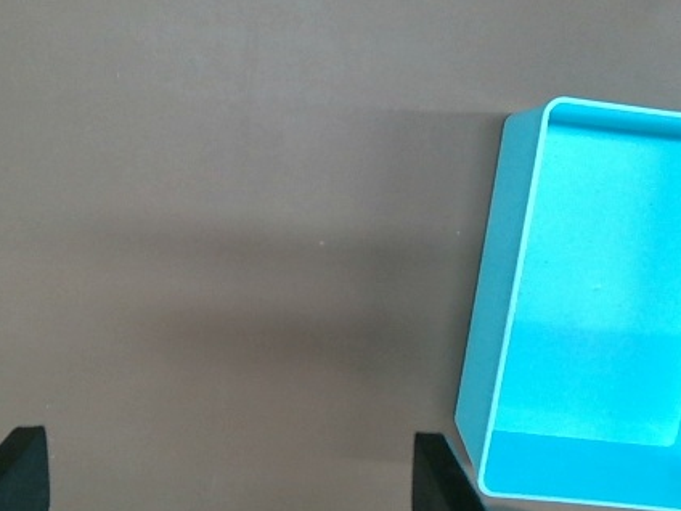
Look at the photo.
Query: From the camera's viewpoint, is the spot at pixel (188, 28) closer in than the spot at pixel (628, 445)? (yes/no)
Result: yes
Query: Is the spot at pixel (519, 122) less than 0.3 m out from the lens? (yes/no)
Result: no
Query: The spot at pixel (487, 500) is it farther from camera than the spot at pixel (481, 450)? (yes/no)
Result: yes
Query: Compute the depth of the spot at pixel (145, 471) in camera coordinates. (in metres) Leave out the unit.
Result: 0.593
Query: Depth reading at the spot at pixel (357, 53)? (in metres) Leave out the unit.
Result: 0.539
